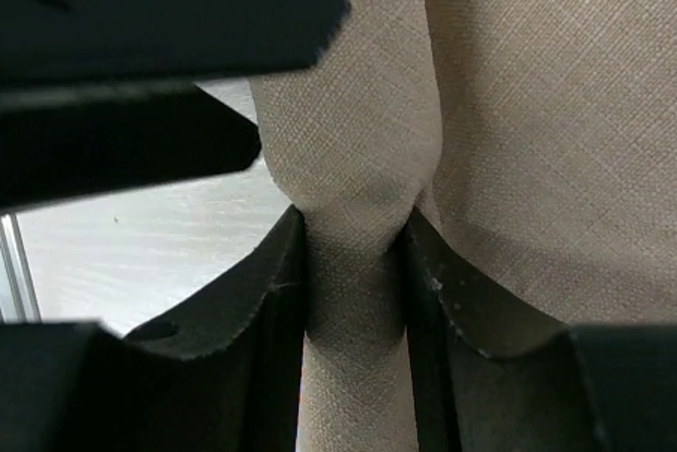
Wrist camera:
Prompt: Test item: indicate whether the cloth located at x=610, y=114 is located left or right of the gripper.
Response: right

